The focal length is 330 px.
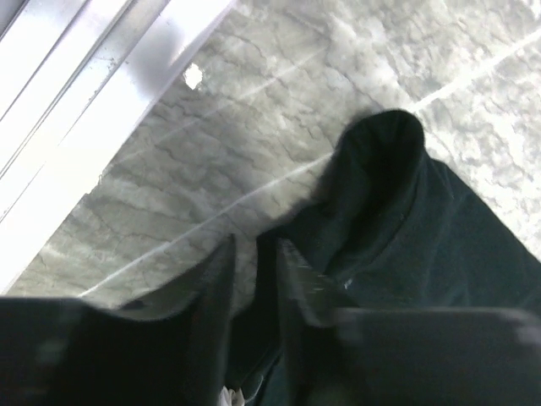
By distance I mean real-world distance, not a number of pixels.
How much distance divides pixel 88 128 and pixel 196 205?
0.049m

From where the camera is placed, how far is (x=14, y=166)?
118mm

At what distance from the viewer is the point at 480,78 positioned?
16.0 cm

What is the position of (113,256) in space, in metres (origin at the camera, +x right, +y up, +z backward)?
(-0.065, -0.022, -0.138)

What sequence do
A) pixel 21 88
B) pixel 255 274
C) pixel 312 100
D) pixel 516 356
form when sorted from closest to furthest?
pixel 516 356 < pixel 21 88 < pixel 312 100 < pixel 255 274

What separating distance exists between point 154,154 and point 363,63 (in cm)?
9.3

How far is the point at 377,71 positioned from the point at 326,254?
82 millimetres

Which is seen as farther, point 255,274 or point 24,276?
point 255,274

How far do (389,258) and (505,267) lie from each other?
0.423ft

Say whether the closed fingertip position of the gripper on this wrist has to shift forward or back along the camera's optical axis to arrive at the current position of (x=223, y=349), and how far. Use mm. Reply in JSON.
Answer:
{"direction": "back", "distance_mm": 29}

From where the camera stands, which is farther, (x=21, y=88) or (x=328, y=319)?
(x=21, y=88)

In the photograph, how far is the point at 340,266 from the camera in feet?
0.495

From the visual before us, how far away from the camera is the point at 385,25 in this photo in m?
0.134

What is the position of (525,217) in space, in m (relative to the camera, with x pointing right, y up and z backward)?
(0.171, -0.008, -0.218)

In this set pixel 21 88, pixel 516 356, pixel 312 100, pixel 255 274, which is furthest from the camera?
pixel 255 274

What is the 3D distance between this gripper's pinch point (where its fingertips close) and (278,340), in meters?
0.054

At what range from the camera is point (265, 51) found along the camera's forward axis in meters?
0.124

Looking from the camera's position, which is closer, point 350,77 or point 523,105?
point 350,77

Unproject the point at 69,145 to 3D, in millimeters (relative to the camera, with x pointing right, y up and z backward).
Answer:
(-72, 21, -118)

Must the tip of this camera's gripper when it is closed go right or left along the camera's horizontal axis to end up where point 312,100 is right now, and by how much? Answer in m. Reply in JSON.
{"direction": "right", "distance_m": 0.024}

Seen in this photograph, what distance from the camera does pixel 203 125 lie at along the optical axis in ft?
0.418

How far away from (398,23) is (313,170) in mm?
70

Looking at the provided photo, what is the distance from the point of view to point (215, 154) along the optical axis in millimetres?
134

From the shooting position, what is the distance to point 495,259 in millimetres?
217

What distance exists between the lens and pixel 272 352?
0.165 m

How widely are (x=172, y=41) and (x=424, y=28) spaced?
10.5 centimetres

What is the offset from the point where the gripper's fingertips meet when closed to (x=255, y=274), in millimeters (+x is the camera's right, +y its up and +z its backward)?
(-1, -17, -16)
